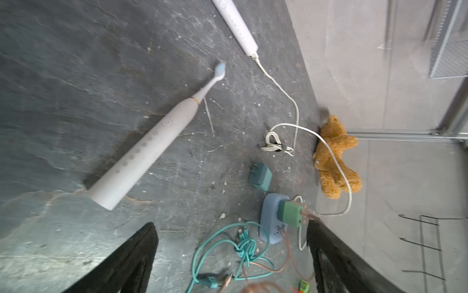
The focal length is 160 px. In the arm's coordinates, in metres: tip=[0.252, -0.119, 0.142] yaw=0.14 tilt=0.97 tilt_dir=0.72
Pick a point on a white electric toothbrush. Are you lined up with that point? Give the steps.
White electric toothbrush: pixel (119, 179)
Where the gripper would land if lowered straight down: (140, 190)
Offset right in the picture ≈ -0.026 m
Offset up in the picture ≈ 0.019 m
Picture right, in the arm's axes = (cos(yaw), sin(yaw)) = (cos(0.14), sin(0.14)) = (0.990, 0.140)
Picture up, in the arm's axes = (-sin(yaw), cos(yaw)) = (-0.140, 0.990)
Move = offset right × picture right + offset up × picture up = -0.026 × (0.990, 0.140) + 0.019 × (-0.140, 0.990) = (-0.028, 0.015) m
Goal = tip + move = (0.252, -0.119) + (-0.028, 0.015) = (0.224, -0.104) m
Length of the move = √((-0.028)² + 0.015²) = 0.032 m
Lined up (within 0.02 m)? 0.032 ≥ 0.02, so no
